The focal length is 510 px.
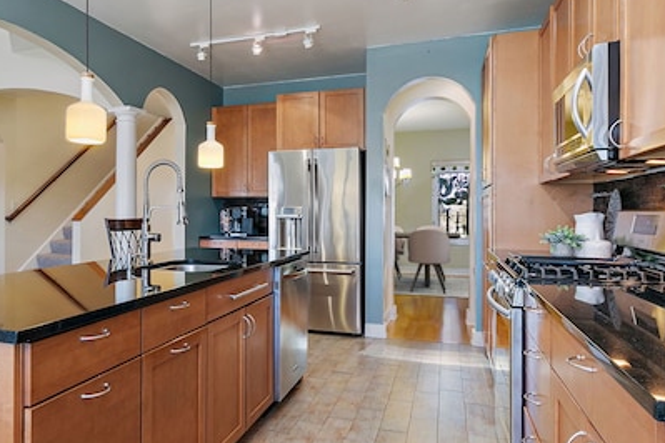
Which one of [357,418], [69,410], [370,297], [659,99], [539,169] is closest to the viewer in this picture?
[69,410]

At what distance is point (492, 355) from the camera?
3.52 m

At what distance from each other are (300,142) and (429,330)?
7.54ft

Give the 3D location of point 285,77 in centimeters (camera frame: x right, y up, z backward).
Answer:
(-56, 167, -581)

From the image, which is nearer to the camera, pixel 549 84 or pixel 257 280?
pixel 257 280

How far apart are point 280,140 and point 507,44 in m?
2.34

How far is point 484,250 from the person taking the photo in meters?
4.41

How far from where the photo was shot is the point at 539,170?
3731mm

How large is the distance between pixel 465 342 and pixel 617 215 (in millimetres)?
2143

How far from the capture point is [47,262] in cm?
615

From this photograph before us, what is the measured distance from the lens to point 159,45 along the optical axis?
4.51 meters

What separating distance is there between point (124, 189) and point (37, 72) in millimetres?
1689

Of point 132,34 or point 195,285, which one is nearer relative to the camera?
point 195,285

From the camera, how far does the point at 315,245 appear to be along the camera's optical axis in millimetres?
4968

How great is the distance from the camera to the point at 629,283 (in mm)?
2090

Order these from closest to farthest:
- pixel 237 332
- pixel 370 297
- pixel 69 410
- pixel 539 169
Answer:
pixel 69 410 → pixel 237 332 → pixel 539 169 → pixel 370 297

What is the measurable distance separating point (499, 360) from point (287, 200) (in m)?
2.69

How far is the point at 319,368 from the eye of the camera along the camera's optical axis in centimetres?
394

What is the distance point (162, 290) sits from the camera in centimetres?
170

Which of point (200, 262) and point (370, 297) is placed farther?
point (370, 297)

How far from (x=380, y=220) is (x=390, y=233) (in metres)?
0.62

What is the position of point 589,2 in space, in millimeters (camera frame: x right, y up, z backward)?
(1141, 997, -2483)

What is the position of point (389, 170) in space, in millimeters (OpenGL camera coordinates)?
(564, 538, -5464)
